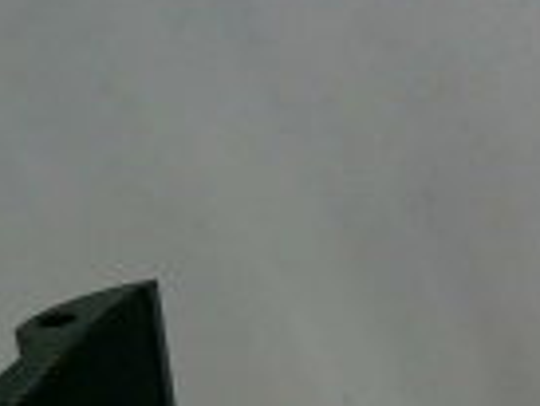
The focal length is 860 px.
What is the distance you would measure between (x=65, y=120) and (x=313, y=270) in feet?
0.20

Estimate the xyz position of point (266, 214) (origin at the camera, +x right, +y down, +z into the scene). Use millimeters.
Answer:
(0, 3, 196)

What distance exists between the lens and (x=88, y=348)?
0.290ft

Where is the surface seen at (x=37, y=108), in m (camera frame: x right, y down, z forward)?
(-0.047, -0.020, 0.202)

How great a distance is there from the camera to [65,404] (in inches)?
3.30

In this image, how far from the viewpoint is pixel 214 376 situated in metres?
0.20

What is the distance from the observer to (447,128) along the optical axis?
188mm

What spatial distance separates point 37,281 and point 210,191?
0.142 feet

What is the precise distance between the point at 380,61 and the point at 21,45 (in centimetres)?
7.6

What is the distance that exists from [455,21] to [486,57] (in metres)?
0.01

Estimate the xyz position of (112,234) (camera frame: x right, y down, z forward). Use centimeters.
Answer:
(-3.3, 0.7, 20.2)

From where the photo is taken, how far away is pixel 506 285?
188mm

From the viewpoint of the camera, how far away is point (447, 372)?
192 millimetres

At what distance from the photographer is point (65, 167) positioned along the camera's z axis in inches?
7.97

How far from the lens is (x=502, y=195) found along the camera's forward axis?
0.19m

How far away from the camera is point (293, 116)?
0.634 ft

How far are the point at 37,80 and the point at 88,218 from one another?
0.03 metres
